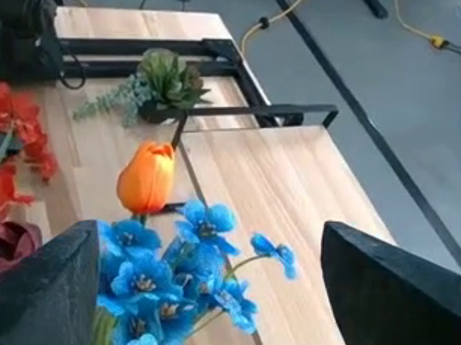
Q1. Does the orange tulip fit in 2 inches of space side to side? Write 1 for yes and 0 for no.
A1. 1

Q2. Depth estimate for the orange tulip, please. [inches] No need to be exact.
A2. About 11 inches

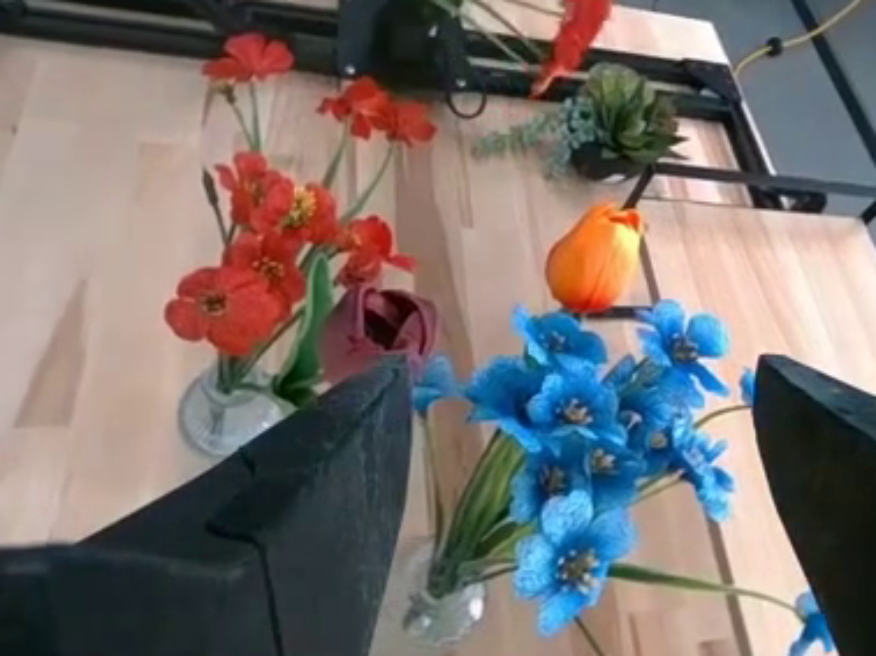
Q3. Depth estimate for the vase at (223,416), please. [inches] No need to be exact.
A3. About 16 inches

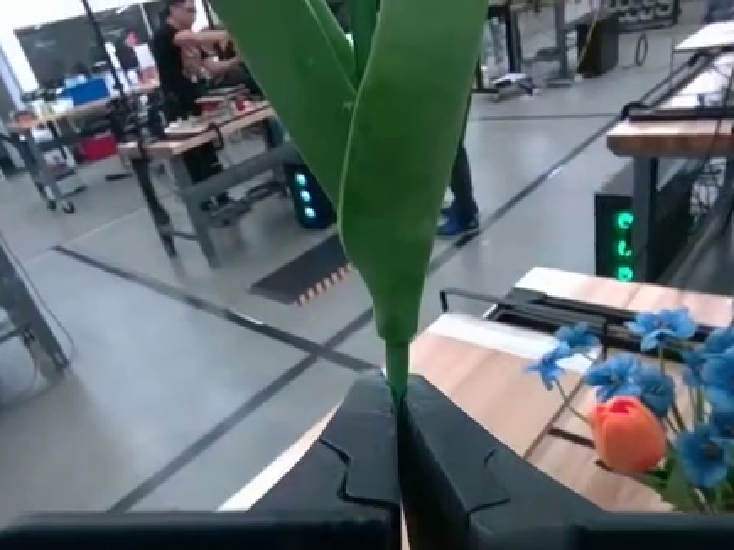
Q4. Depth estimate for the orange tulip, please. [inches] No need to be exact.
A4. About 11 inches

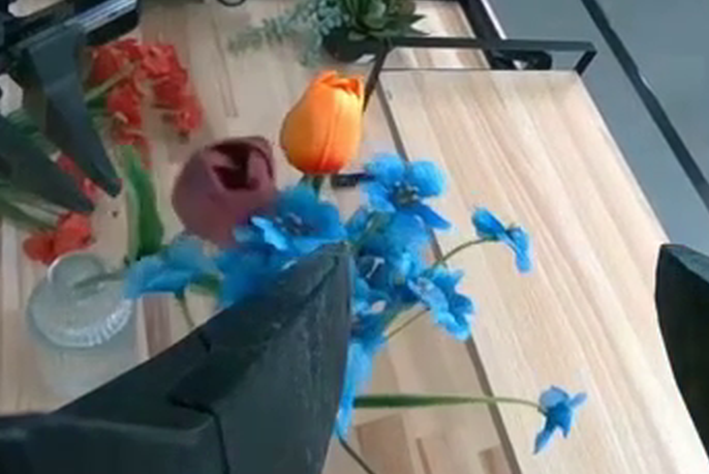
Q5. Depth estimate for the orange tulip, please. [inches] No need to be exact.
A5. About 10 inches

